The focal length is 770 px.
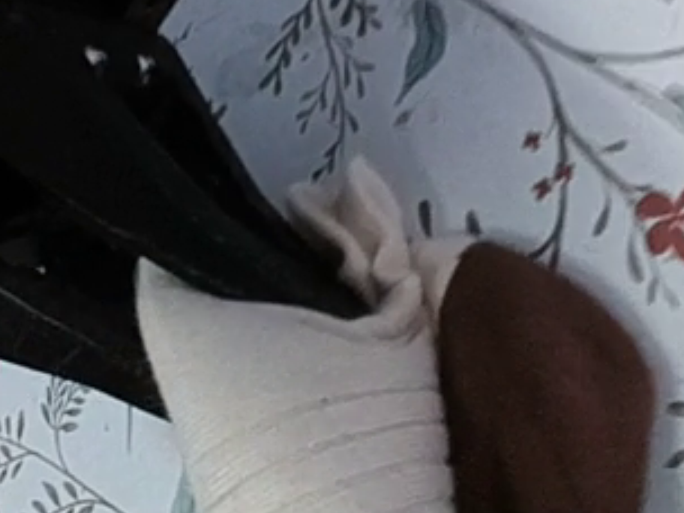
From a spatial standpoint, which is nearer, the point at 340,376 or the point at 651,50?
the point at 340,376

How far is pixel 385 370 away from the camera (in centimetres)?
11.2

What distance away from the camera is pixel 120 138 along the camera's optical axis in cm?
10.8

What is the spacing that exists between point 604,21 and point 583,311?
6.1cm

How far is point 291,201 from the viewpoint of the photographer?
14.8 cm

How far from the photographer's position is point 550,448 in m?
0.110

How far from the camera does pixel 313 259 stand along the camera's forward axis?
135 mm

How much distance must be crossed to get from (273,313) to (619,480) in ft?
0.193

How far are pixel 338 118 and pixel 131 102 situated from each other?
0.183 feet

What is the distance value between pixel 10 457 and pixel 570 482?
0.159m

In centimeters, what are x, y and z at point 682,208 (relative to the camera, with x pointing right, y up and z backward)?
(5.9, 0.8, -12.3)

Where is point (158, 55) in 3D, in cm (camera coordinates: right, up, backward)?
(-3.6, 3.8, -14.2)

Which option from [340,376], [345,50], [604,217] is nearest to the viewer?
[340,376]

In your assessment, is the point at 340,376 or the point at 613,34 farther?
the point at 613,34

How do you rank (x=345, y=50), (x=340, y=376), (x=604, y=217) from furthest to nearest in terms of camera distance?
(x=345, y=50)
(x=604, y=217)
(x=340, y=376)

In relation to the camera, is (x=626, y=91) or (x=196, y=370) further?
(x=626, y=91)

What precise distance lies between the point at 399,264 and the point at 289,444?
0.042 m

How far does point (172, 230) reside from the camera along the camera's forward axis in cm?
11.3

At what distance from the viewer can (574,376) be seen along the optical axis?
0.114 meters

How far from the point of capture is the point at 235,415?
106 millimetres

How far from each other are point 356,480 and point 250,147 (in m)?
0.104

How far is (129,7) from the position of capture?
0.144 meters

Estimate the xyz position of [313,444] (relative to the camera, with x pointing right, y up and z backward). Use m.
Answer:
(-0.004, -0.025, -0.102)
